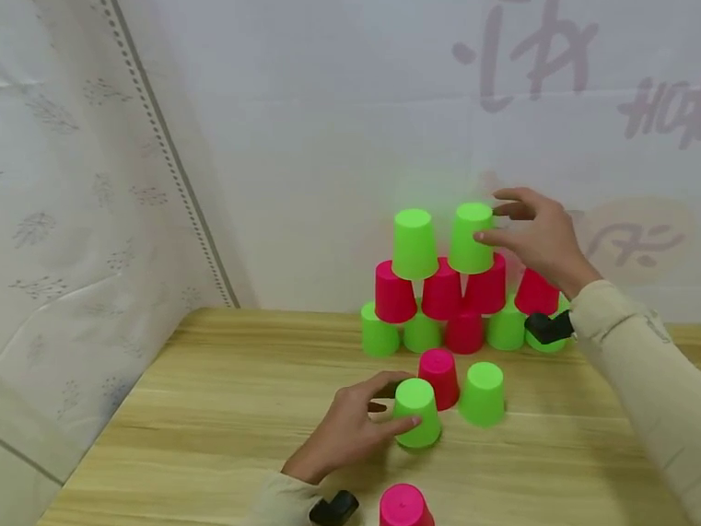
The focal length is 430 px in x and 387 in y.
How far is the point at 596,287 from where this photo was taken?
35.9cm

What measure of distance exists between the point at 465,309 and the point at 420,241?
0.514 ft

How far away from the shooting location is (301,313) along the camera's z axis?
750 millimetres

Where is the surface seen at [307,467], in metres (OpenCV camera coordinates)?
(-0.041, 0.217, 0.412)

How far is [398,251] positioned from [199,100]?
29.5 centimetres

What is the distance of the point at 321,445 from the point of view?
1.391ft

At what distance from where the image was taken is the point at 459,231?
517mm

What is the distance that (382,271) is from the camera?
22.15 inches

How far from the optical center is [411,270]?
54.7cm

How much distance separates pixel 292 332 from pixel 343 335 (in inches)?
3.26

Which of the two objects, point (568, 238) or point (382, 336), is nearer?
point (568, 238)

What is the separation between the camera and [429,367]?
53.0 cm

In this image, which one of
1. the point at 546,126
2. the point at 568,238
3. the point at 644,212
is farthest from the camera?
the point at 644,212

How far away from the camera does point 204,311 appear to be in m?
0.791

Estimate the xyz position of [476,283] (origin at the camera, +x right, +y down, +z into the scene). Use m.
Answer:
(0.174, 0.031, 0.578)

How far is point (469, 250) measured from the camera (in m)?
0.530

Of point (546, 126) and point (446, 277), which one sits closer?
point (546, 126)

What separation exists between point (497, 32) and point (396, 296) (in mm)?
354

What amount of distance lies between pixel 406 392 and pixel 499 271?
0.221m

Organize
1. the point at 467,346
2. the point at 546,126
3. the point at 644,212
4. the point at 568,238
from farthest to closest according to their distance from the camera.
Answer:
the point at 467,346, the point at 644,212, the point at 546,126, the point at 568,238

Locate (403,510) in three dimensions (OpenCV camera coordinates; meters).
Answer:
(0.049, 0.258, 0.393)

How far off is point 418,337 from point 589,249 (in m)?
0.283

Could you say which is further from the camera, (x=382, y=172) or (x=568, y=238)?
(x=382, y=172)
